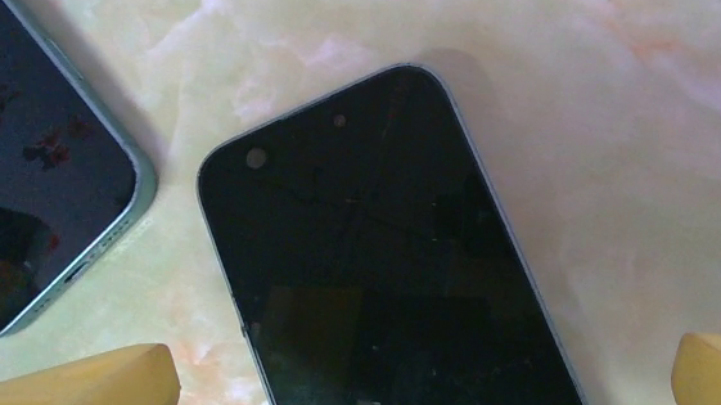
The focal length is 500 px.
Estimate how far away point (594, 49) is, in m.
0.131
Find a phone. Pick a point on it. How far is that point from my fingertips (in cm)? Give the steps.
Where the fingertips would meet: at (424, 362), depth ≈ 9.3 cm
Phone: at (395, 323), depth ≈ 12.1 cm
Forward = object depth - fingertip depth = 12.1 - 9.3 = 2.8 cm
Right of the fingertips ≈ -0.7 cm
Down from the fingertips ≈ 0.1 cm
Distance = √(forward² + right² + down²) = √(2.8² + (-0.7)² + 0.1²) = 2.9 cm
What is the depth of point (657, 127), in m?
0.126
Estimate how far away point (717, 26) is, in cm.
12.7
